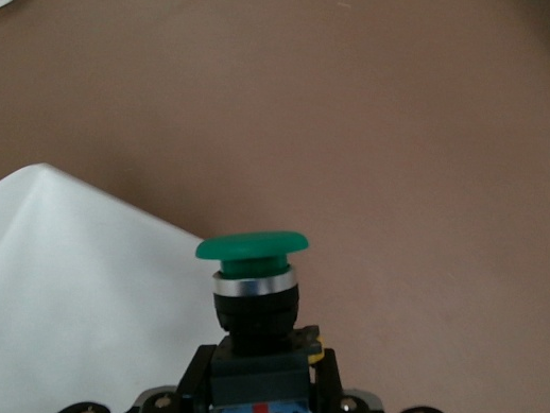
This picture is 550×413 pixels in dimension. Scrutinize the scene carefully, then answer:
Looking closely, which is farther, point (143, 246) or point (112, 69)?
point (112, 69)

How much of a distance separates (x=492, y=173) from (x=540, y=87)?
0.369 ft

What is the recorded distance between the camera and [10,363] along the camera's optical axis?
14.07 inches

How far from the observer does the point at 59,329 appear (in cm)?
36.0

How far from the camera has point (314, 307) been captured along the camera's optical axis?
1.354ft

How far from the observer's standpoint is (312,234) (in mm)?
426

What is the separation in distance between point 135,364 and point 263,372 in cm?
26.0

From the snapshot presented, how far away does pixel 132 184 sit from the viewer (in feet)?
1.482

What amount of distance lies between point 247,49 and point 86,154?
0.213 metres

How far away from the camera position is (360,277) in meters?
0.414

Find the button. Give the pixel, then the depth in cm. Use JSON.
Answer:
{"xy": [253, 274], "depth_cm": 13.4}

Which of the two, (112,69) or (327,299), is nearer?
(327,299)

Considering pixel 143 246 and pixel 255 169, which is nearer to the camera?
pixel 143 246

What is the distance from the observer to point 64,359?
354 millimetres

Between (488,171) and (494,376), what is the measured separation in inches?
8.21

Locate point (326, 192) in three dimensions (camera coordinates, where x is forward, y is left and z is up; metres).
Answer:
(0.433, -0.055, 0.014)

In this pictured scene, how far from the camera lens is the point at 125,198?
449 millimetres

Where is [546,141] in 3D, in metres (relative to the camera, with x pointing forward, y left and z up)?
(0.422, -0.288, 0.069)
